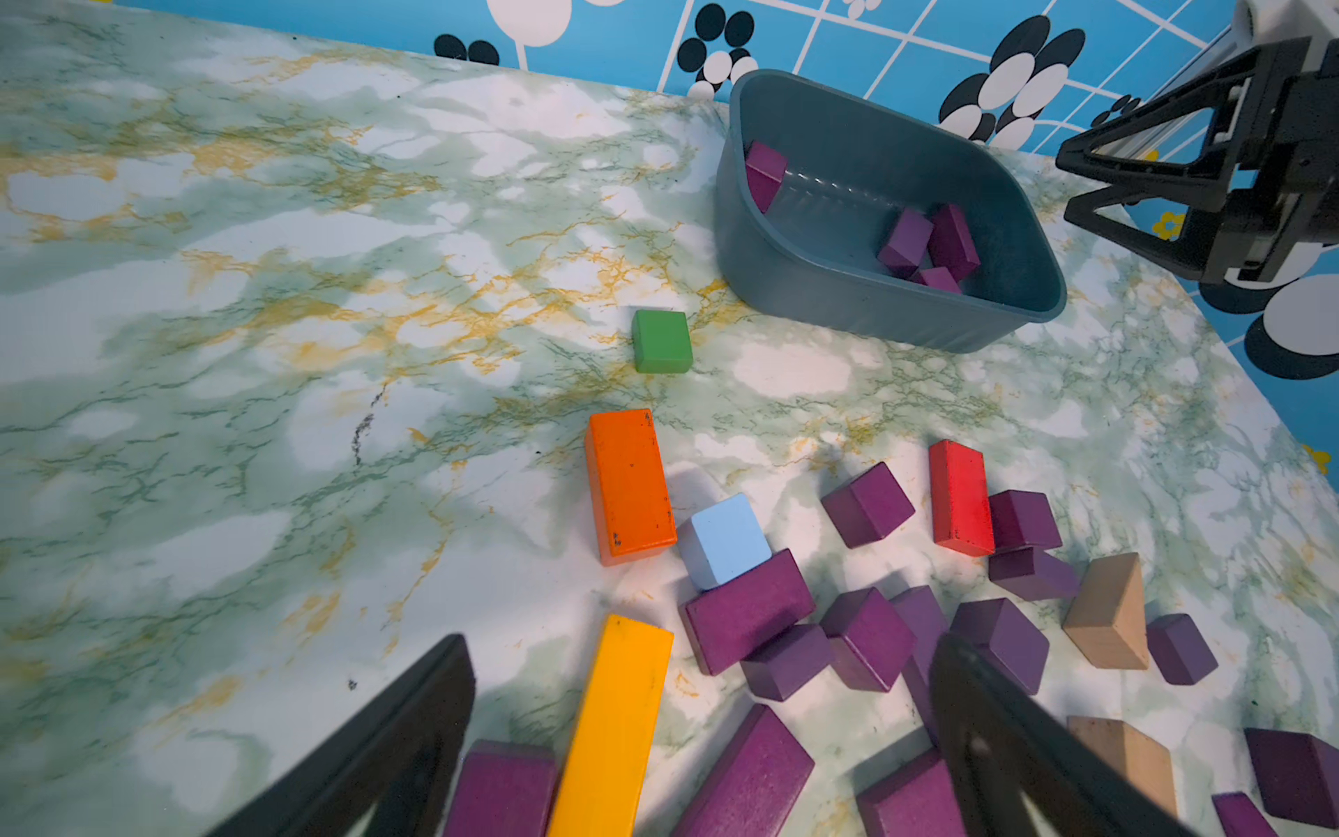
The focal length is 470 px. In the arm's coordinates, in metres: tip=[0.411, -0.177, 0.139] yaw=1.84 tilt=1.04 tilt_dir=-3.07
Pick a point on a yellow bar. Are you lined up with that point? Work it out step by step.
Yellow bar: pixel (621, 707)
Spot straight below the gripper: (604, 674)
Offset right in the picture ≈ 0.008 m
Offset up in the picture ≈ -0.010 m
Picture right, in the arm's axes = (cos(yaw), sin(yaw)) = (cos(1.84), sin(1.84)) = (-0.266, 0.964)
Picture up, in the arm's axes = (-sin(yaw), cos(yaw)) = (-0.964, -0.266)
Move = offset right × picture right + offset up × picture up = 0.008 × (-0.266, 0.964) + (-0.010) × (-0.964, -0.266) = (0.008, 0.010) m
Target = tip + move = (0.411, -0.177) + (0.008, 0.010) = (0.419, -0.167) m
Distance to move = √(0.008² + 0.010²) = 0.013 m
Lined up (within 0.02 m)? 0.013 < 0.02, so yes
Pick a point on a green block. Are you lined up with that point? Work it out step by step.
Green block: pixel (662, 344)
Spot straight below the gripper: (604, 674)
Offset right in the picture ≈ 0.018 m
Offset up in the picture ≈ 0.149 m
Picture right, in the arm's axes = (cos(yaw), sin(yaw)) = (cos(1.84), sin(1.84)) = (-0.266, 0.964)
Picture up, in the arm's axes = (-sin(yaw), cos(yaw)) = (-0.964, -0.266)
Move = offset right × picture right + offset up × picture up = 0.018 × (-0.266, 0.964) + 0.149 × (-0.964, -0.266) = (-0.148, -0.022) m
Target = tip + move = (0.411, -0.177) + (-0.148, -0.022) = (0.263, -0.199) m
Distance to move = √((-0.148)² + (-0.022)²) = 0.150 m
Lined up (within 0.02 m)? 0.150 ≥ 0.02, so no
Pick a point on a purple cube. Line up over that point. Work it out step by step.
Purple cube: pixel (867, 507)
Spot straight below the gripper: (604, 674)
Offset right in the picture ≈ 0.125 m
Offset up in the picture ≈ 0.070 m
Picture right, in the arm's axes = (cos(yaw), sin(yaw)) = (cos(1.84), sin(1.84)) = (-0.266, 0.964)
Picture up, in the arm's axes = (-sin(yaw), cos(yaw)) = (-0.964, -0.266)
Move = offset right × picture right + offset up × picture up = 0.125 × (-0.266, 0.964) + 0.070 × (-0.964, -0.266) = (-0.101, 0.102) m
Target = tip + move = (0.411, -0.177) + (-0.101, 0.102) = (0.310, -0.075) m
Distance to move = √((-0.101)² + 0.102²) = 0.144 m
Lined up before moving (within 0.02 m)? 0.144 ≥ 0.02, so no
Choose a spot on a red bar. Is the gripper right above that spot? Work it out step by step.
Red bar: pixel (959, 498)
Spot straight below the gripper: (604, 674)
Offset right in the picture ≈ 0.203 m
Offset up in the picture ≈ 0.087 m
Picture right, in the arm's axes = (cos(yaw), sin(yaw)) = (cos(1.84), sin(1.84)) = (-0.266, 0.964)
Picture up, in the arm's axes = (-sin(yaw), cos(yaw)) = (-0.964, -0.266)
Move = offset right × picture right + offset up × picture up = 0.203 × (-0.266, 0.964) + 0.087 × (-0.964, -0.266) = (-0.138, 0.173) m
Target = tip + move = (0.411, -0.177) + (-0.138, 0.173) = (0.273, -0.004) m
Distance to move = √((-0.138)² + 0.173²) = 0.221 m
Lined up (within 0.02 m)? 0.221 ≥ 0.02, so no
